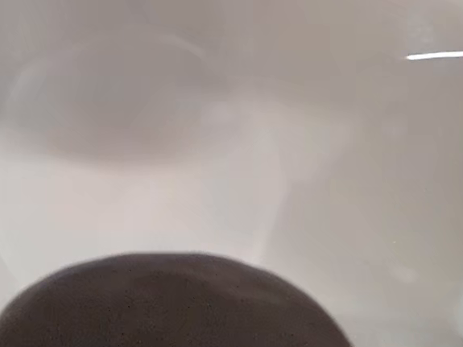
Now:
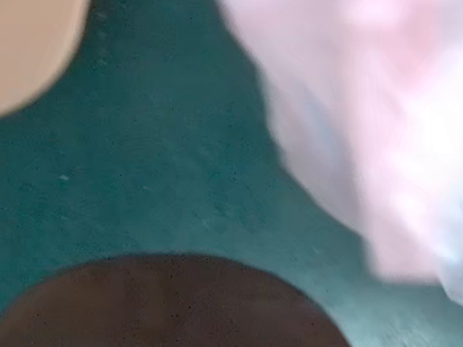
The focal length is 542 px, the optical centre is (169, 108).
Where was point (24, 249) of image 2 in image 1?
out of view
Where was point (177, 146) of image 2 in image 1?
out of view
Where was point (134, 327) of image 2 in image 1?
on the gripper
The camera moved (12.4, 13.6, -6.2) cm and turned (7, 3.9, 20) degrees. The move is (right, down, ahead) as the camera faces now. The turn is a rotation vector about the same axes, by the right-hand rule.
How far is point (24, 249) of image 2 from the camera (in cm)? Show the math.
In image 1: out of view, so can't triangulate
Depth by eye ≈ 21.2 cm
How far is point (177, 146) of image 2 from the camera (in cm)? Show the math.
In image 1: out of view, so can't triangulate
Depth by eye ≈ 22.2 cm
